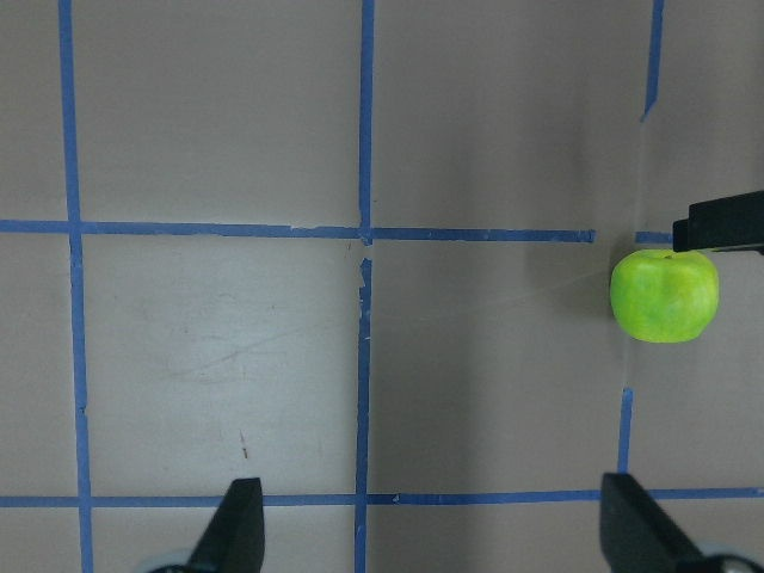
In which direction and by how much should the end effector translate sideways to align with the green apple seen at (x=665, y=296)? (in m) 0.196 metres to the right
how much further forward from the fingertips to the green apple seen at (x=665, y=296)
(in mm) 261 millimetres
